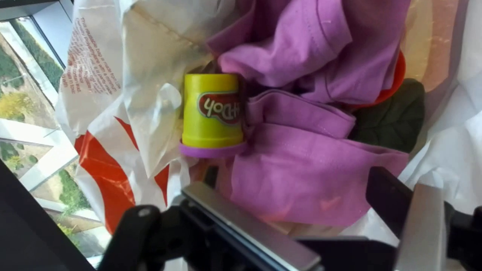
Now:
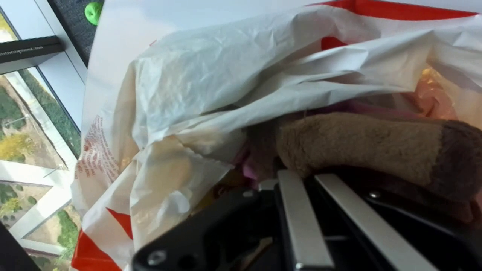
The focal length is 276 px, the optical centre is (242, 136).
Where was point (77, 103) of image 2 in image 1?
hidden
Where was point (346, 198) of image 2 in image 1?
on the gripper
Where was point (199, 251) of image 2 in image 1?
on the gripper
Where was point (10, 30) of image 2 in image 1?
out of view
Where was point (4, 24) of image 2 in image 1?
out of view
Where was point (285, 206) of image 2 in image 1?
on the gripper
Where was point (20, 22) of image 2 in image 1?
out of view
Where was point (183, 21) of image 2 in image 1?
out of view
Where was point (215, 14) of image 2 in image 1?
out of view
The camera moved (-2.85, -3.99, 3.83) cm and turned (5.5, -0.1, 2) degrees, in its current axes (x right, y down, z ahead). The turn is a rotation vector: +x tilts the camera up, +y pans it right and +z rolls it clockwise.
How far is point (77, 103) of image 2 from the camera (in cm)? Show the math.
Match in image 1: hidden, so can't triangulate
Depth ≈ 118.2 cm
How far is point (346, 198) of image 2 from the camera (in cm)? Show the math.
Match in image 1: it moves with the camera, so can't triangulate
Depth ≈ 11.1 cm
